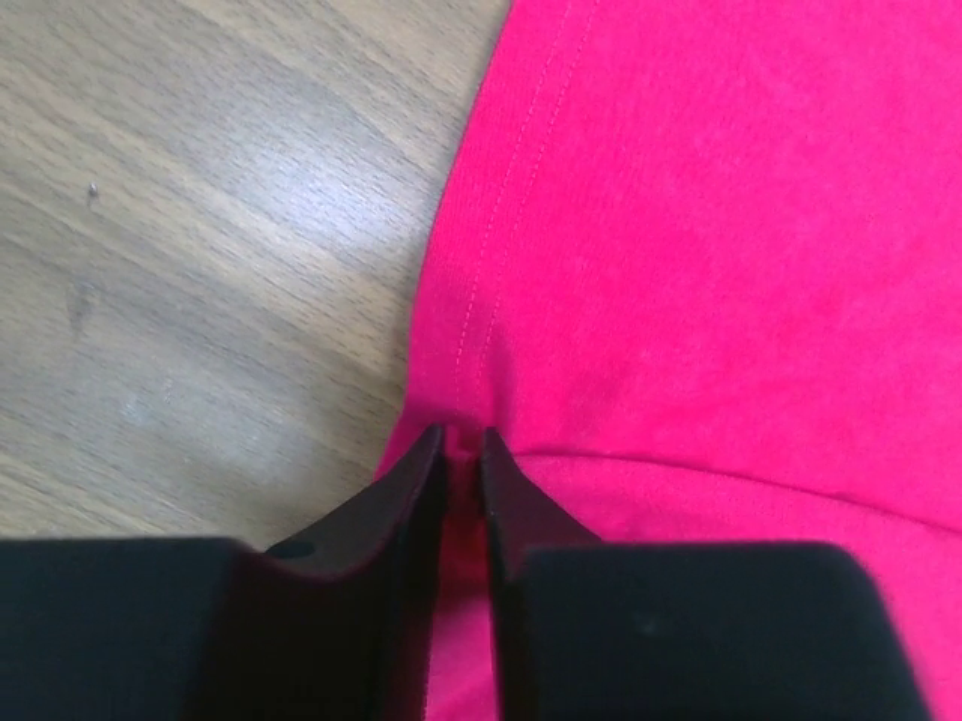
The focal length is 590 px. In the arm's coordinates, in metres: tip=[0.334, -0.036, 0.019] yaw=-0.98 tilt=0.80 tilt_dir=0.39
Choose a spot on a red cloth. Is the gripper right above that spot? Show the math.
Red cloth: pixel (689, 289)
Going straight down, the gripper lands at: (456, 437)
Error right in the picture: about 0.062 m
Error up in the picture: about 0.039 m
Picture right, in the arm's axes = (cos(yaw), sin(yaw)) = (cos(-0.98), sin(-0.98)) = (0.557, -0.830)
Picture up, in the arm's axes = (-sin(yaw), cos(yaw)) = (0.830, 0.557)
Move = error right * picture right + error up * picture up = 0.062 * (0.557, -0.830) + 0.039 * (0.830, 0.557) = (0.067, -0.030) m
Goal = tip + move = (0.334, -0.036) + (0.067, -0.030) = (0.401, -0.066) m
Distance to move = sqrt(0.067^2 + (-0.030)^2) = 0.073 m
Lined up (within 0.02 m)? 0.073 >= 0.02, so no
